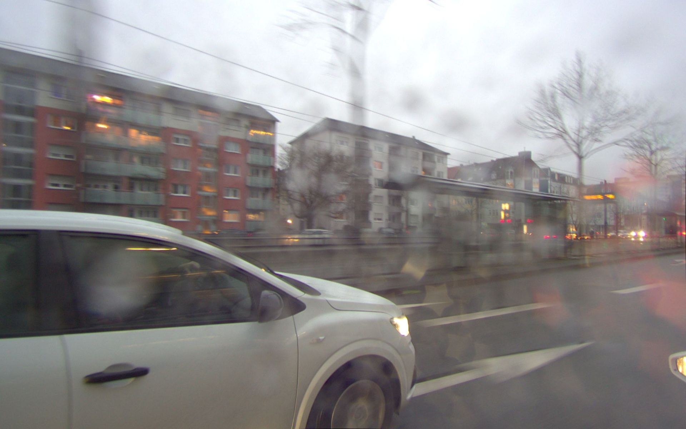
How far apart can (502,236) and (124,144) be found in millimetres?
36733

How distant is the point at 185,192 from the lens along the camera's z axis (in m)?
38.4

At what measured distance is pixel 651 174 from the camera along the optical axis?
24628 millimetres

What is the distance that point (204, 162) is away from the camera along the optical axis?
3982cm

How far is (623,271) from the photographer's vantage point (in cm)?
1114

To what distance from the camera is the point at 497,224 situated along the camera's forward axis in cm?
1153

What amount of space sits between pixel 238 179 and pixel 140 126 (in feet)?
37.0

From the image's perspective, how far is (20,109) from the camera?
3049 cm

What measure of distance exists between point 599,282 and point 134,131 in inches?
1560

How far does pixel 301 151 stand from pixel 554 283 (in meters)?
41.4

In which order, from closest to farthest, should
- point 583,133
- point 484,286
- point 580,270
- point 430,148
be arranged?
point 484,286 < point 580,270 < point 583,133 < point 430,148

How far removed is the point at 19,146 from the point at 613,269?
42275 millimetres

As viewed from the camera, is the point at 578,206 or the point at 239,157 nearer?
the point at 578,206

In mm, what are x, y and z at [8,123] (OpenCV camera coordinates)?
(-28931, -7686, 30140)

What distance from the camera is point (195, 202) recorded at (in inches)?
1548

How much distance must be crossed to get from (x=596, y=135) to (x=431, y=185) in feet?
28.1

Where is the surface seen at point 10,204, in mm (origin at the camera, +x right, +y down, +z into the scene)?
(-28655, -1019, 30042)

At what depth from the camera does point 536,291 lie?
7.33 meters

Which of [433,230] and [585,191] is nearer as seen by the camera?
[433,230]

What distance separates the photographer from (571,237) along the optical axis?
585 inches

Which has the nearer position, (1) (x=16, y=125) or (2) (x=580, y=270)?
(2) (x=580, y=270)

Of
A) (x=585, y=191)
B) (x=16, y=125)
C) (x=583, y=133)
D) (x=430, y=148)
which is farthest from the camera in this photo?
(x=430, y=148)

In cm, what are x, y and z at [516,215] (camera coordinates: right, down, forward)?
(583, -4, 1202)
